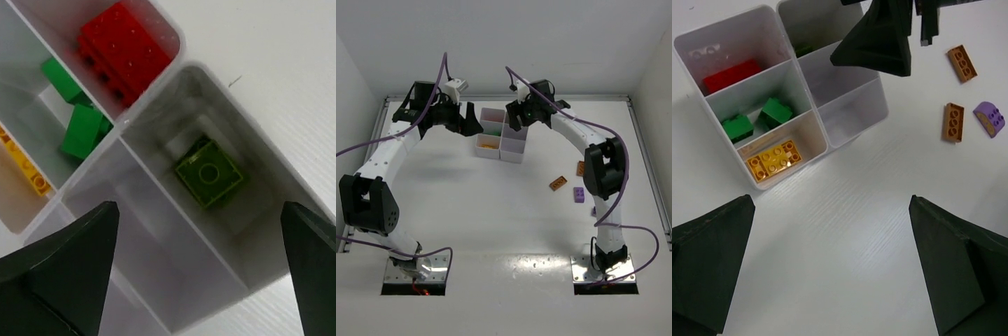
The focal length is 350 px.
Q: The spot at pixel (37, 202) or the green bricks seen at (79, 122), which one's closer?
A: The green bricks seen at (79, 122).
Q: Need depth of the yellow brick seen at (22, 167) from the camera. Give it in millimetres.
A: 271 mm.
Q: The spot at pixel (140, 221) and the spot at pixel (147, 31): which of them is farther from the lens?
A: The spot at pixel (140, 221).
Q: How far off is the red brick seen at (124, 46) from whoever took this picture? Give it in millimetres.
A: 229 mm.
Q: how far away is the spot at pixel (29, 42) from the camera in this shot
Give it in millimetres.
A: 226 mm.
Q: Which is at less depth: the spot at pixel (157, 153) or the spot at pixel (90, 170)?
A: The spot at pixel (90, 170).
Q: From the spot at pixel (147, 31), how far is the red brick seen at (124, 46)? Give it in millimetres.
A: 18 mm.
